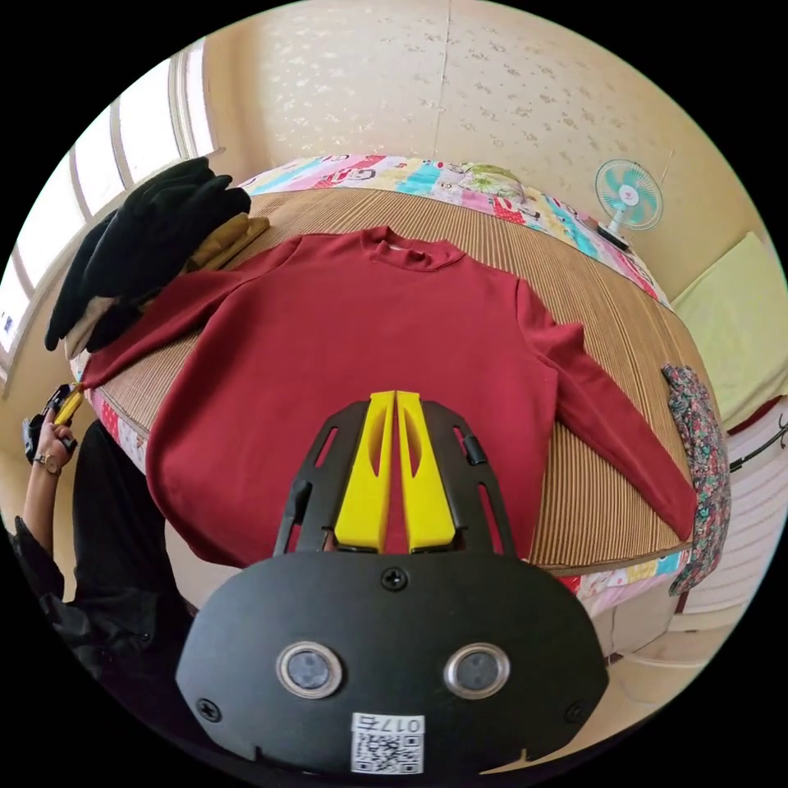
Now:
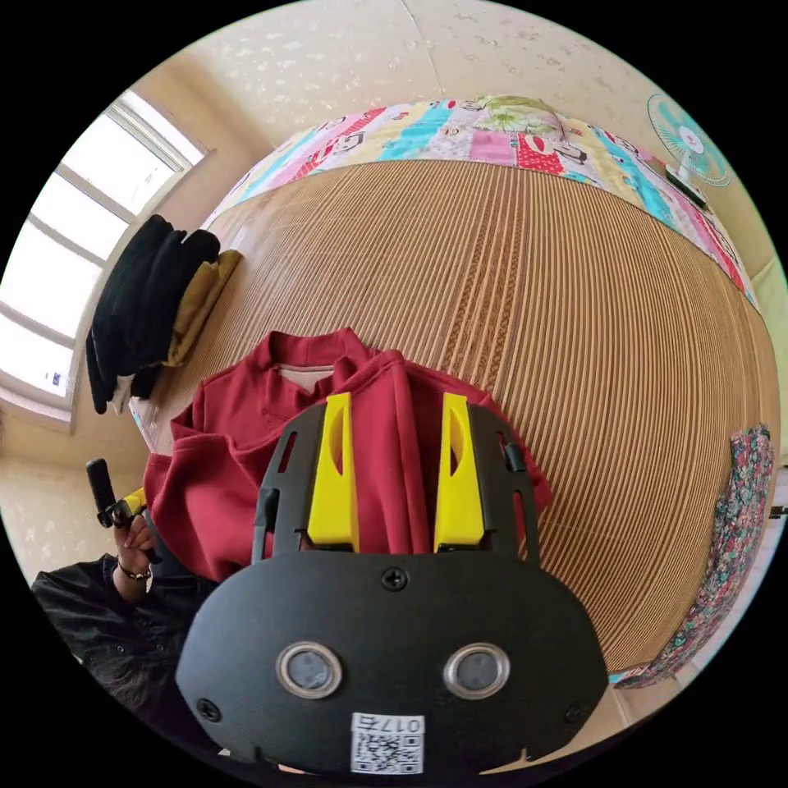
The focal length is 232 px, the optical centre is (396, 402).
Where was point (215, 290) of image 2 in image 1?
[241, 242]
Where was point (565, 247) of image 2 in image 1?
[533, 264]
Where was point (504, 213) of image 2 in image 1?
[495, 241]
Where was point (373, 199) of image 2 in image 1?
[401, 214]
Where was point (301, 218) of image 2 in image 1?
[336, 213]
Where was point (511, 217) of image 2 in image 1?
[500, 244]
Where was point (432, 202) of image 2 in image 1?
[447, 226]
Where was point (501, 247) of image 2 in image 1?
[499, 257]
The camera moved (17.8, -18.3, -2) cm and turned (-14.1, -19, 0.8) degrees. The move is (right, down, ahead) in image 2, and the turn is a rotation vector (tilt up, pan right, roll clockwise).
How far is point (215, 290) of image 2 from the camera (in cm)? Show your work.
In image 1: (241, 242)
Lens distortion: too large to triangulate
Depth ≈ 38.7 cm
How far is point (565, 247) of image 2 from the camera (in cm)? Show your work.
In image 1: (533, 264)
Lens distortion: too large to triangulate
Depth ≈ 22.9 cm
